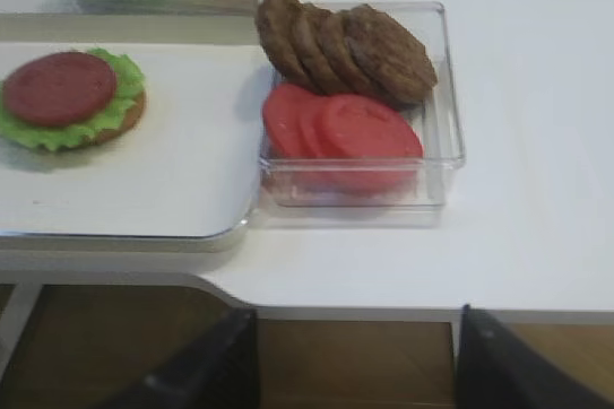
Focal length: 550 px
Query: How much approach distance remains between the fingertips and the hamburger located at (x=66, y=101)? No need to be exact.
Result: 33cm more.
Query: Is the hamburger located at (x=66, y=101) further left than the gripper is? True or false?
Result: true
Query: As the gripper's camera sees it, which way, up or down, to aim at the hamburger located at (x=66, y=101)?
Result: Up in the wrist-cam view.
